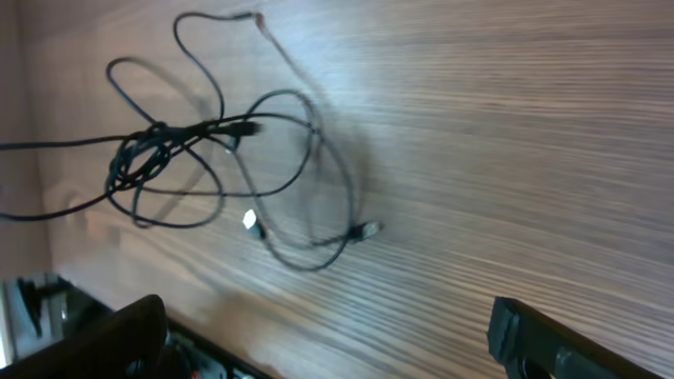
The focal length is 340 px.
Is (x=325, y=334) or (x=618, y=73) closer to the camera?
(x=618, y=73)

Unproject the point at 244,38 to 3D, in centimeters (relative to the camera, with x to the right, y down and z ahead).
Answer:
(-10.0, -16.9, 38.2)

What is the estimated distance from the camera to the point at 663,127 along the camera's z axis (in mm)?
213

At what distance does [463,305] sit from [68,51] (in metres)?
0.748

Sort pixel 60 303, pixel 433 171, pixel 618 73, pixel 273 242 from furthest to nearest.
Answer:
pixel 60 303, pixel 273 242, pixel 433 171, pixel 618 73

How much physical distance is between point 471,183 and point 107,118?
0.581 m

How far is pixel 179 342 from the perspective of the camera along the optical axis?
507 millimetres

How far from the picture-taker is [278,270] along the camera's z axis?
410mm

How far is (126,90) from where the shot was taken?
525mm

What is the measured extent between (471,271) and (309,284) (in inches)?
7.06

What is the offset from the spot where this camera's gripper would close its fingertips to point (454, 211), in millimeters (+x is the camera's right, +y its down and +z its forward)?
(103, -16, 194)

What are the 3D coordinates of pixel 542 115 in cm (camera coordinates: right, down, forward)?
(15.2, -5.3, 24.5)

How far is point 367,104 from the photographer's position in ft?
1.039

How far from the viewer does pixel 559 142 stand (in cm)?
24.2

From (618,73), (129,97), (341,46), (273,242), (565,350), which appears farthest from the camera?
(129,97)

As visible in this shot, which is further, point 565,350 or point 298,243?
point 298,243

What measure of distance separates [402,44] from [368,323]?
10.69 inches

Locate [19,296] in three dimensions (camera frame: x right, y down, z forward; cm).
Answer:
(-112.0, 38.3, 120.7)

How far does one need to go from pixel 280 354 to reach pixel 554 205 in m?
0.354

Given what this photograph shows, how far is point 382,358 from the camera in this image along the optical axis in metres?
0.351

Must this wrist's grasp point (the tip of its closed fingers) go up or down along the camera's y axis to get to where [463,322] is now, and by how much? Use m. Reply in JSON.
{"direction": "down", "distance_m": 0.083}

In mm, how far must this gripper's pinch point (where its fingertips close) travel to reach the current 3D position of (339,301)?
287

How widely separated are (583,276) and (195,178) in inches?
17.31

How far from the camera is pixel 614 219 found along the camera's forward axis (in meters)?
0.232

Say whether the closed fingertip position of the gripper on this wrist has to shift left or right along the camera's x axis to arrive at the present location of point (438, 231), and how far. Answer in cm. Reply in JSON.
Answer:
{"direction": "right", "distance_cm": 9.2}

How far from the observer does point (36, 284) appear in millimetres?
1250

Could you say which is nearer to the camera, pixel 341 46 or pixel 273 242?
pixel 341 46
